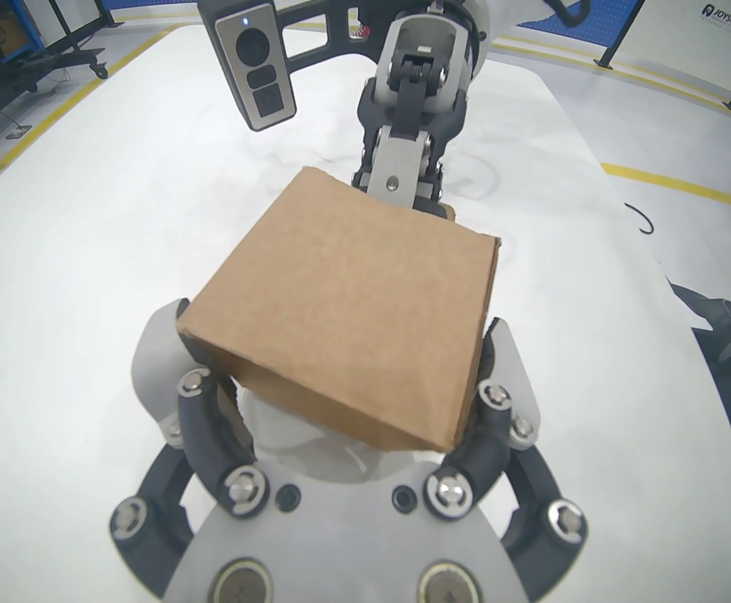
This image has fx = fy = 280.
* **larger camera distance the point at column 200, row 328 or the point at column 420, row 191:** the point at column 420, row 191
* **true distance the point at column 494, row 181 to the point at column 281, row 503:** 11.7 inches
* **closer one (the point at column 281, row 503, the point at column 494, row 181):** the point at column 281, row 503
